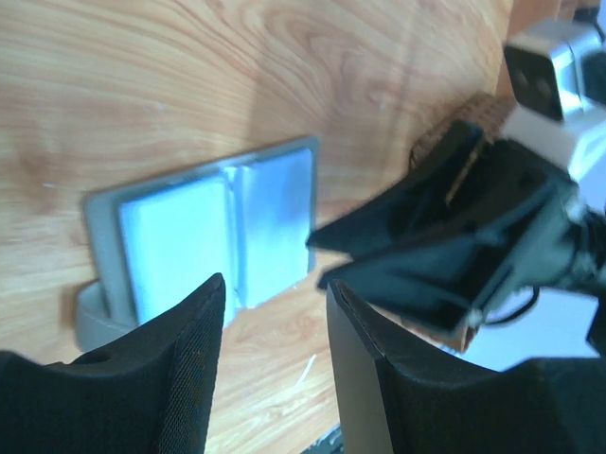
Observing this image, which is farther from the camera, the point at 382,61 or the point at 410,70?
the point at 410,70

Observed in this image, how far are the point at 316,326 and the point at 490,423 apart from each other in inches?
13.12

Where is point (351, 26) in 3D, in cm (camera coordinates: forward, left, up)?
(27.9, -3.3, 13.6)

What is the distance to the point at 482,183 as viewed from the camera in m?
0.24

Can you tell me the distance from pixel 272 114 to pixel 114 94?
99 millimetres

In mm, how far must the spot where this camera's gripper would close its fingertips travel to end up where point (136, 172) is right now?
90

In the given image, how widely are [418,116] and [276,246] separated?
216 mm

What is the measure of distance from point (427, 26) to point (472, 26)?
106 millimetres

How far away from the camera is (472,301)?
0.22m

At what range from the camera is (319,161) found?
296mm

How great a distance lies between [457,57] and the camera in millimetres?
429

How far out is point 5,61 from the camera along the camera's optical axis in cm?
13.5

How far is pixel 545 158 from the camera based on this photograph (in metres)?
0.22

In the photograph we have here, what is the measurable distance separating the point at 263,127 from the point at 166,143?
67mm

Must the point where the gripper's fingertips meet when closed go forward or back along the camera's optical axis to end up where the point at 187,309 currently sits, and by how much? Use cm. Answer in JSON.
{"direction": "back", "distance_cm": 4.4}

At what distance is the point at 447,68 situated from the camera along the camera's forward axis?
416 millimetres

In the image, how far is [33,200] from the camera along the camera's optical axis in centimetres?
15.5

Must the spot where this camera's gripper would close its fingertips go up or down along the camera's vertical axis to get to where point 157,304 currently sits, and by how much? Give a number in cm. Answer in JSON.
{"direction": "down", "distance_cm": 1.9}

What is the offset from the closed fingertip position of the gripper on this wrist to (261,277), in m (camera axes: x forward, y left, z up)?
(0.119, 0.018, -0.013)

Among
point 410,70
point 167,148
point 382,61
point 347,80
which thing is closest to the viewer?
point 167,148

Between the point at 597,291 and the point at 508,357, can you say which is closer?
the point at 597,291

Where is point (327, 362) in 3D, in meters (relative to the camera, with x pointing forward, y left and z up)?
(0.407, -0.023, -0.135)

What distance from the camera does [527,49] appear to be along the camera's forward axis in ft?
0.68

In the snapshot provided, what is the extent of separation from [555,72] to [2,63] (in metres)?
0.23

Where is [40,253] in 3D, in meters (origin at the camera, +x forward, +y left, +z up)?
(0.162, 0.109, -0.011)

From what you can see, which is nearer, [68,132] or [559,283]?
[68,132]

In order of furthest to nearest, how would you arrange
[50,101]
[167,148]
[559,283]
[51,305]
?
1. [559,283]
2. [167,148]
3. [51,305]
4. [50,101]
